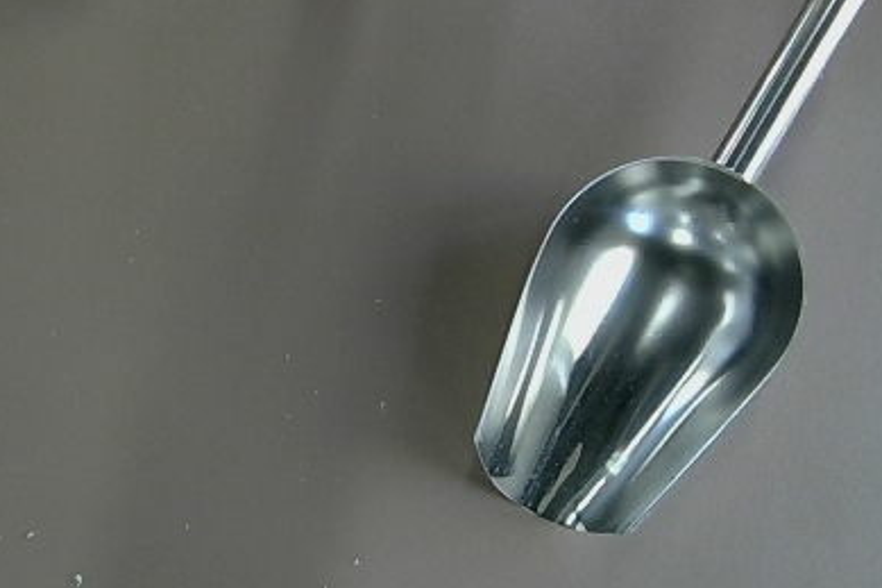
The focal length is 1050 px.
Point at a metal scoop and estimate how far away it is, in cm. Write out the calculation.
Pixel: (658, 307)
Edge pixels: (598, 178), (801, 279)
Apparent size = sqrt((801 - 598)^2 + (279 - 178)^2) = 227 px
Physical size ≈ 8.3 cm
Depth = focal length * physical size / apparent size = 1050 * 8.3 / 227 = 38.4 cm
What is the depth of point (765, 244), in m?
0.39
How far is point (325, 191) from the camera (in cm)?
44.1
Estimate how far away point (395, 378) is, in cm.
43.1
